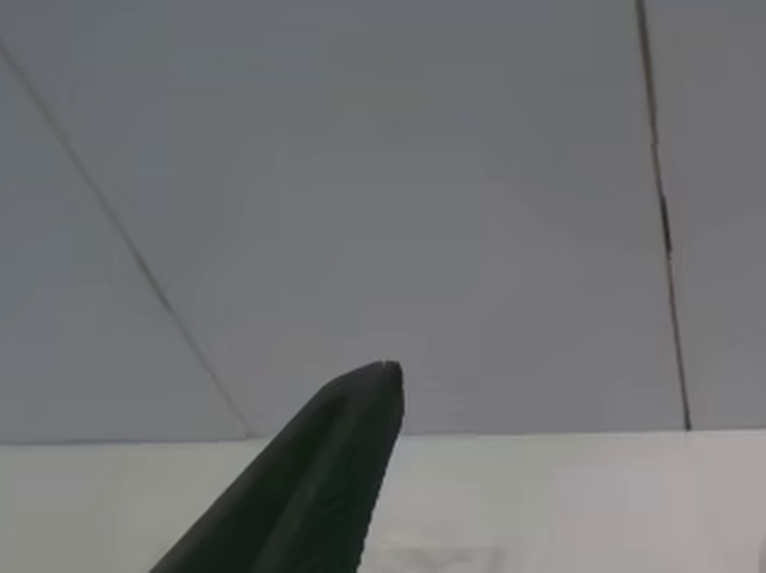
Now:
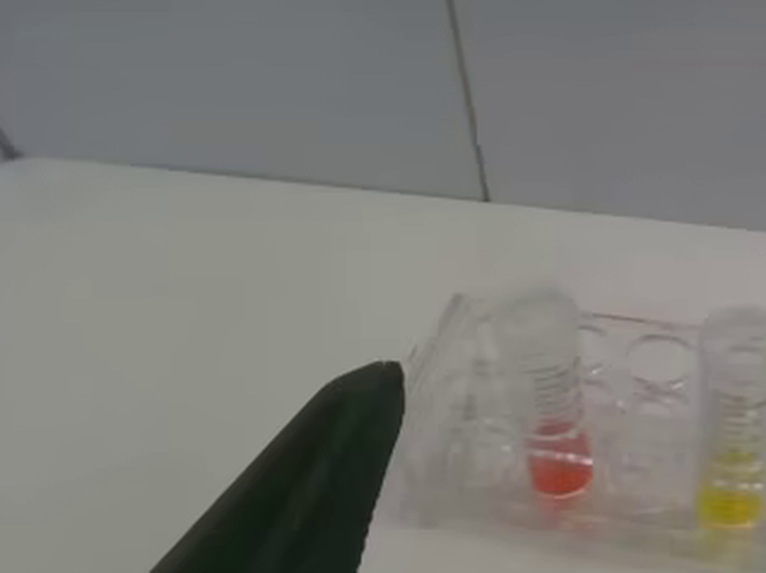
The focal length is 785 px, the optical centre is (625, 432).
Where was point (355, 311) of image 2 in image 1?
[139, 547]
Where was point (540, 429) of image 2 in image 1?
out of view
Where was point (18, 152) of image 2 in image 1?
out of view
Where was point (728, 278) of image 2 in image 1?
[409, 479]
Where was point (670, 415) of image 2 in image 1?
out of view
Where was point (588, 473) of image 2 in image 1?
out of view
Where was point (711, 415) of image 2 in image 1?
out of view
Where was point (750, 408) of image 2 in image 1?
out of view
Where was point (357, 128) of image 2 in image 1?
[141, 404]
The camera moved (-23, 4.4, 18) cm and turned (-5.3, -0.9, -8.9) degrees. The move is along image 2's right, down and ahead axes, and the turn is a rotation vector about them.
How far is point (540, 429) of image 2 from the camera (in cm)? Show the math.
In image 1: out of view, so can't triangulate
Depth by eye ≈ 33.7 cm
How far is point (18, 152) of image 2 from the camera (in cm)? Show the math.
In image 1: out of view, so can't triangulate
Depth by eye ≈ 58.9 cm
